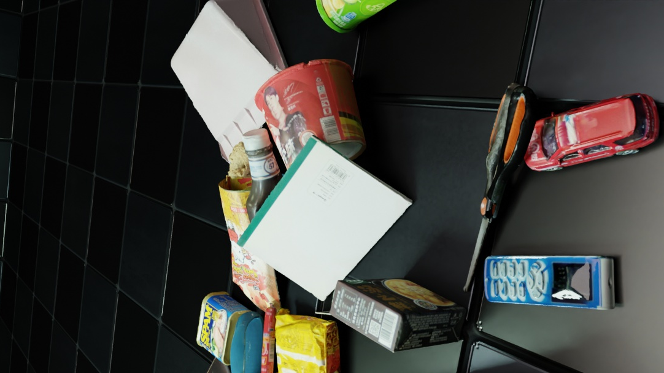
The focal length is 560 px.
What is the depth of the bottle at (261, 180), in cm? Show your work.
Edge pixels: (247, 131), (252, 219)
Actual size ≈ 12.4 cm
Size in the image = √((252 − 247)² + (219 − 131)²) = 88 px
Distance from the camera = focal length × actual size ÷ size in the image = 560 × 12.4 ÷ 88 = 78.9 cm
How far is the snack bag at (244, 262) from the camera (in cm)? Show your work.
Edge pixels: (234, 178), (260, 310)
Actual size ≈ 21.1 cm
Size in the image = √((260 − 234)² + (310 − 178)²) = 135 px
Distance from the camera = focal length × actual size ÷ size in the image = 560 × 21.1 ÷ 135 = 87.5 cm
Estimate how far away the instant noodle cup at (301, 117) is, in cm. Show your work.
Edge pixels: (332, 59), (351, 159)
Actual size ≈ 13.5 cm
Size in the image = √((351 − 332)² + (159 − 59)²) = 102 px
Distance from the camera = focal length × actual size ÷ size in the image = 560 × 13.5 ÷ 102 = 74.1 cm
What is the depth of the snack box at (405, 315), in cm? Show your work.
Edge pixels: (338, 281), (459, 340)
Actual size ≈ 15.2 cm
Size in the image = √((459 − 338)² + (340 − 281)²) = 135 px
Distance from the camera = focal length × actual size ÷ size in the image = 560 × 15.2 ÷ 135 = 63.1 cm
